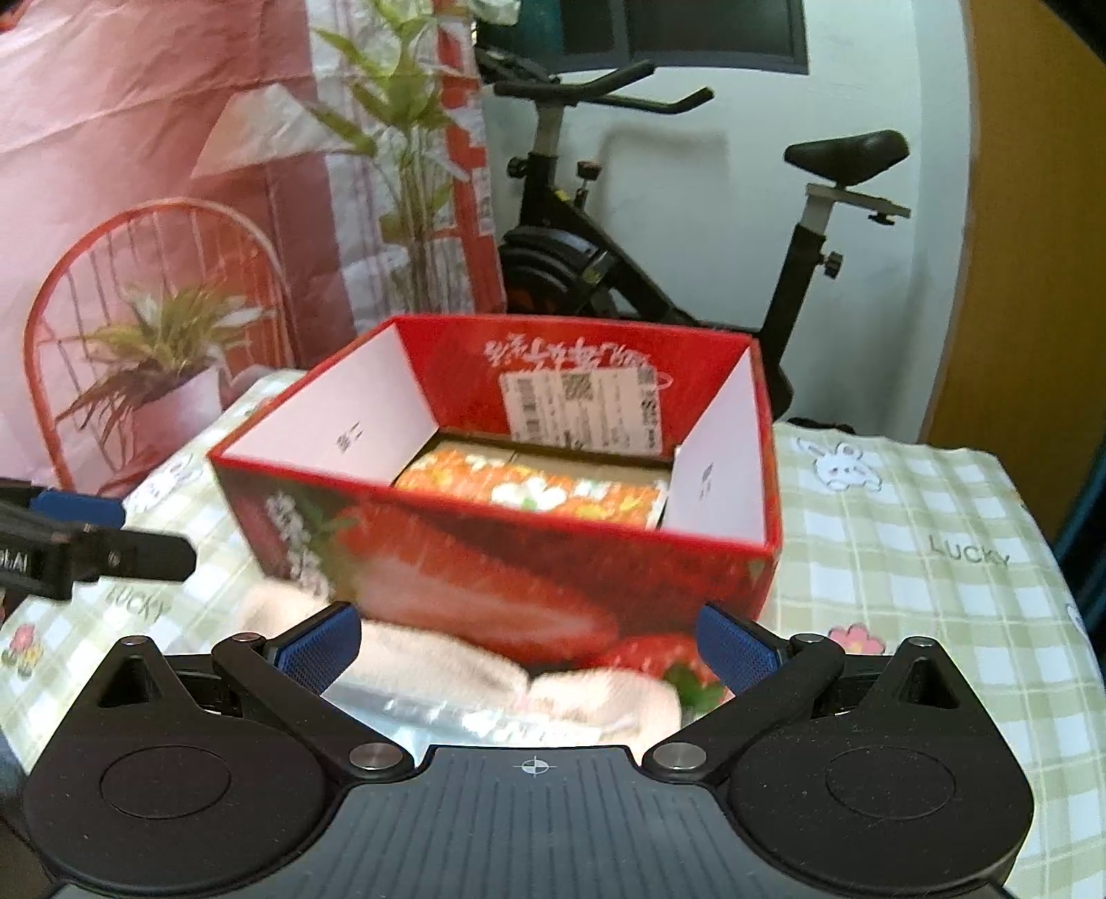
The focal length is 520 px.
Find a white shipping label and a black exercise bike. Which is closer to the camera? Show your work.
White shipping label: at (605, 410), depth ≈ 41.5 cm
Black exercise bike: at (562, 266), depth ≈ 107.7 cm
Comparison: 41.5 < 107.7
Closer: white shipping label
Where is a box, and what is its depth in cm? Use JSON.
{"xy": [547, 591], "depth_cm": 22.6}
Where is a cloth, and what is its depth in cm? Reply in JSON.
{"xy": [900, 541], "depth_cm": 33.6}
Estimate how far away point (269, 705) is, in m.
0.066
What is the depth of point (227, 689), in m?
0.075
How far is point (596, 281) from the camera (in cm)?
104.9
